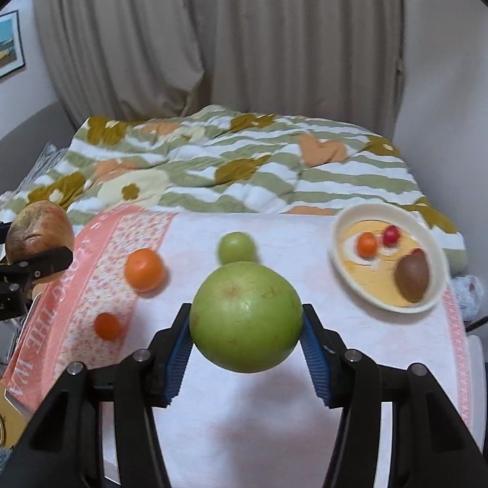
Prompt: How much jaw opening does the green fruit at [245, 317] require in inches?
Response: 1.9 in

Prompt: How far off is the smaller orange at [145, 270] from whoever took this picture in inches?
Response: 11.0 in

